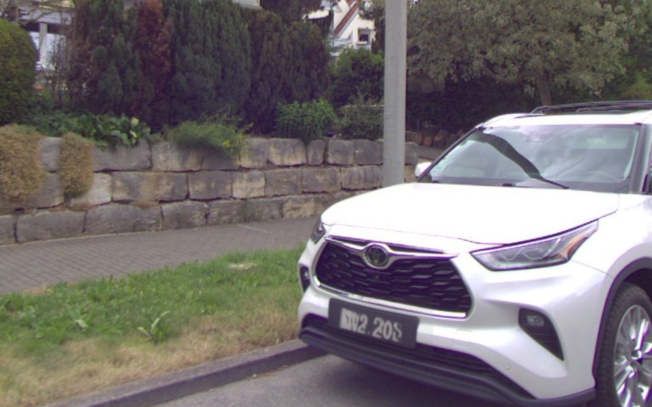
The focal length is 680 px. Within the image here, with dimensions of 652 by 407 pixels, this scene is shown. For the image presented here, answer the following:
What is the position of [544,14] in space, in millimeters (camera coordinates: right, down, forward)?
(3269, -2764, 10385)

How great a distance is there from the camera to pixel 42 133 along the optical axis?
8.13 metres

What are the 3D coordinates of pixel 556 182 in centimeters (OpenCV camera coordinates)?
(139, -13, 432)

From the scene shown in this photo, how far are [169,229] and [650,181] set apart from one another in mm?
6304

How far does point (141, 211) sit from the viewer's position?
29.3 feet

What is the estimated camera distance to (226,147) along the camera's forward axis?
9.71 m

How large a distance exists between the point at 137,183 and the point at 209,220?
1.25 m

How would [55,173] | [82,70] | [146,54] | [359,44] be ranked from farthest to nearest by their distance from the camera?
[359,44] → [146,54] → [82,70] → [55,173]

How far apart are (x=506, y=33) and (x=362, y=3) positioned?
2888 mm

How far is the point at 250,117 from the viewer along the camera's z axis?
10908 mm

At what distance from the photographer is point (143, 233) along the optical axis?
28.6 feet

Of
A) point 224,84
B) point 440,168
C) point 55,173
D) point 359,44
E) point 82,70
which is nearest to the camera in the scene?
point 440,168

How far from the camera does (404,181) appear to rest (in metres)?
5.07

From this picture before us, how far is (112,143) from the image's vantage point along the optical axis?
28.6 feet

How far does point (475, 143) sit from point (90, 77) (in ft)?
18.0

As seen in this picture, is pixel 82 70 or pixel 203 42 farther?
pixel 203 42

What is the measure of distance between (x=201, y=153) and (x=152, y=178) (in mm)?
884

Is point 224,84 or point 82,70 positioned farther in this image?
point 224,84

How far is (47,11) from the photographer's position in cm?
890

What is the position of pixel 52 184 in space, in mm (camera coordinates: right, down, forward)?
(-3369, -215, 8119)

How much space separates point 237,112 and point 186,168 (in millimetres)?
1468

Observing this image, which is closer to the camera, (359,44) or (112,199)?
(112,199)

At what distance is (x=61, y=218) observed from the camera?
26.7 ft
